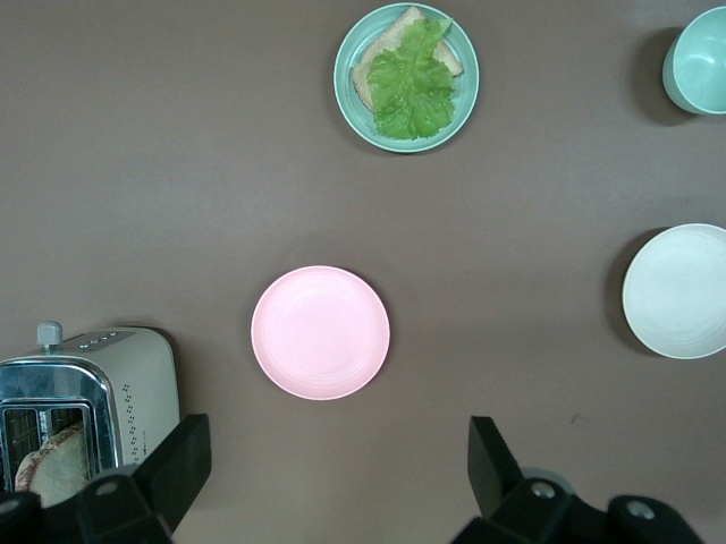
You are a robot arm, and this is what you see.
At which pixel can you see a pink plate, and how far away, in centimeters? (320,332), 65.5 cm
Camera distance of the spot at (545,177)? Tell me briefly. About 63.5 cm from the camera.
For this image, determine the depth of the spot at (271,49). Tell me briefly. About 61.4 cm.
